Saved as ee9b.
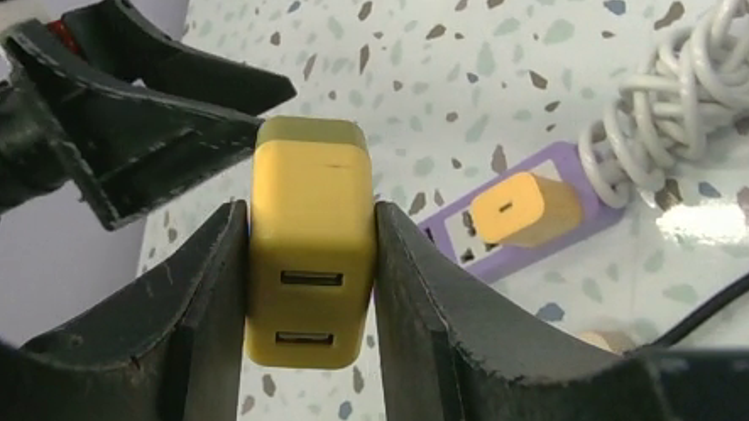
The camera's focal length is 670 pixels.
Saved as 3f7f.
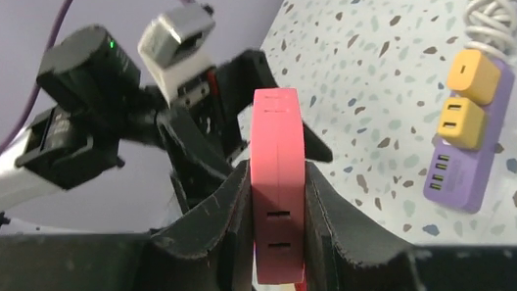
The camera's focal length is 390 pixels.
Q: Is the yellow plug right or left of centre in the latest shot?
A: Right.
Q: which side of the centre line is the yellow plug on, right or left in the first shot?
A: Right.
